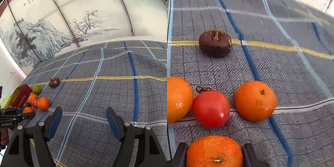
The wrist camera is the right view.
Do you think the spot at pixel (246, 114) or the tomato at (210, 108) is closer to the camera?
The tomato at (210, 108)
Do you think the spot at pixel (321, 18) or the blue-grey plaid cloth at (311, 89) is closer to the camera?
The blue-grey plaid cloth at (311, 89)
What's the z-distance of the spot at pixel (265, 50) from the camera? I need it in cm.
23.9 cm
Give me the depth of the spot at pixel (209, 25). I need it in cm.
23.8 cm
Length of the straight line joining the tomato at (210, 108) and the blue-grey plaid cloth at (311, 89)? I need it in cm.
15.1 cm
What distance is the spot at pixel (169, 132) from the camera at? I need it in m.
0.119 m
